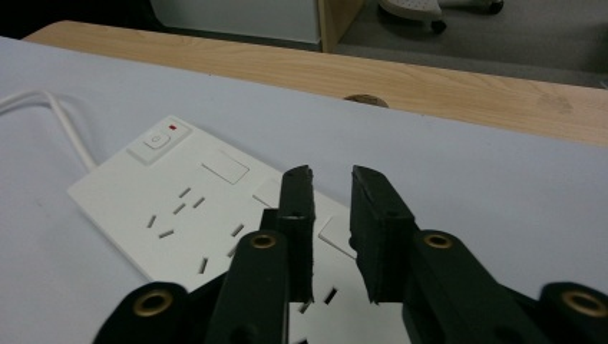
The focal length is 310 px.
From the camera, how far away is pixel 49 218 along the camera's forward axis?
211 millimetres

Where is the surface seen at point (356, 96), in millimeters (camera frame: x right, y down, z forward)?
(49, -70, 291)

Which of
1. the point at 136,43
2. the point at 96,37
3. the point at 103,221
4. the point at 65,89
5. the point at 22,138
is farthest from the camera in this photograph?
the point at 96,37

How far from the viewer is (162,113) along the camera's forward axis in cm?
27.3

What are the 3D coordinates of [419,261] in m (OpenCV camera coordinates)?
(0.025, 0.019, 0.067)

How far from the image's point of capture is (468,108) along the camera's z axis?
262 millimetres

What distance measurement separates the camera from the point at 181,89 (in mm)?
294

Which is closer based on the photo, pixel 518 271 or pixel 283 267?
pixel 283 267

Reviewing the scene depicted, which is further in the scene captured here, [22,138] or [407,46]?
[407,46]

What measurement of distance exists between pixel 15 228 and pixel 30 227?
1.1cm

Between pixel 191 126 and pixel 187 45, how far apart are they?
23.5cm

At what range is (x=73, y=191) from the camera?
191mm

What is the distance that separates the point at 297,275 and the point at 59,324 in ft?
0.525

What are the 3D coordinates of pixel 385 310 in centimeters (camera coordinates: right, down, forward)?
(3.3, 5.6, 12.5)

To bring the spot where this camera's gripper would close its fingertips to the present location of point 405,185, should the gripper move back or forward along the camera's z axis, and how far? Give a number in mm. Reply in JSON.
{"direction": "forward", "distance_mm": 81}

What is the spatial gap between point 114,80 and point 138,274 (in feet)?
0.765

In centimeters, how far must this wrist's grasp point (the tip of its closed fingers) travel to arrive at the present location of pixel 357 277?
4.7

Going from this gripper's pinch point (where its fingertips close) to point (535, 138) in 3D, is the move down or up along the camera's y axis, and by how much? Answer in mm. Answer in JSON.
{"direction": "up", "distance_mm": 29}

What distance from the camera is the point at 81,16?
43.50 inches

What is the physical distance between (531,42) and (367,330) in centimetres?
172.4

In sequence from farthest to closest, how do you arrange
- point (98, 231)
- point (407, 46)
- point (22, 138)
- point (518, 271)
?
point (407, 46) → point (22, 138) → point (98, 231) → point (518, 271)

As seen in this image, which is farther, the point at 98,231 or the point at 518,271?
the point at 98,231

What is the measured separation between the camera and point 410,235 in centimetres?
7.5

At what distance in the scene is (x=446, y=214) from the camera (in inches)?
6.95

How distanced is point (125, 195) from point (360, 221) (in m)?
0.152

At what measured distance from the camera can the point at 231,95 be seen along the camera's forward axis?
0.909 ft

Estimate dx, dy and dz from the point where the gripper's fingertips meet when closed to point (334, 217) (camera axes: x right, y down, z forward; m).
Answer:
(0.007, 0.016, 0.043)
